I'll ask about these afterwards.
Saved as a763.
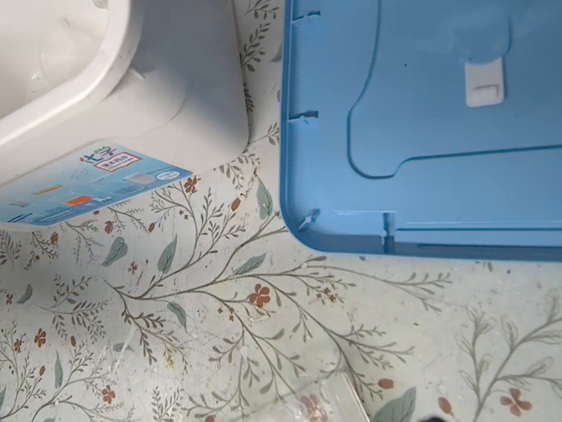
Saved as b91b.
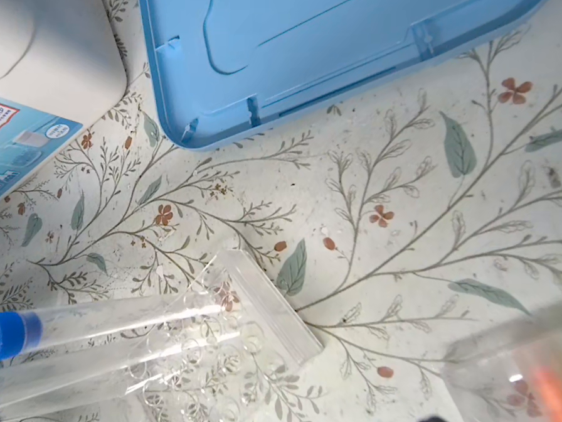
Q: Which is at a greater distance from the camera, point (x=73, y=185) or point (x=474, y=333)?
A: point (x=73, y=185)
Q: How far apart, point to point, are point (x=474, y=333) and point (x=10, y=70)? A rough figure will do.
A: 296 mm
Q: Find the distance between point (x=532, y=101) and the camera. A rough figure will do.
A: 236 mm
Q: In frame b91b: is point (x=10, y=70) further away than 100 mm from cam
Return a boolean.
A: true
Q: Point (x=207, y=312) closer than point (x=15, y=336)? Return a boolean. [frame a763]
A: true
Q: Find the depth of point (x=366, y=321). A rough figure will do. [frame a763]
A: 279 mm
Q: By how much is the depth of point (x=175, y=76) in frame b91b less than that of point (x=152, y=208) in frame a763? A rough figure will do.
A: 49 mm
